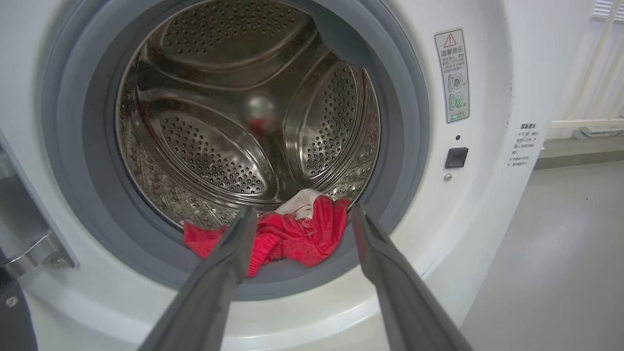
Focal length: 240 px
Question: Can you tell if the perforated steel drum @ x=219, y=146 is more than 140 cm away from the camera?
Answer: no

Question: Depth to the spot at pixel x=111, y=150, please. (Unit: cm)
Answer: Estimated at 23.4 cm.

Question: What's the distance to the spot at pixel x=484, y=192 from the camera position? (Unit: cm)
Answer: Looks like 26.4 cm.

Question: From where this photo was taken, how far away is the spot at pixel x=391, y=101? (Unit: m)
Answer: Looks like 0.223 m.

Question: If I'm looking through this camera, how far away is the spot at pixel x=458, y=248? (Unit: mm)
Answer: Maybe 295 mm.

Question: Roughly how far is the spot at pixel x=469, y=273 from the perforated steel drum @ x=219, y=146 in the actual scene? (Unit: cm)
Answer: Roughly 55.5 cm in a straight line.

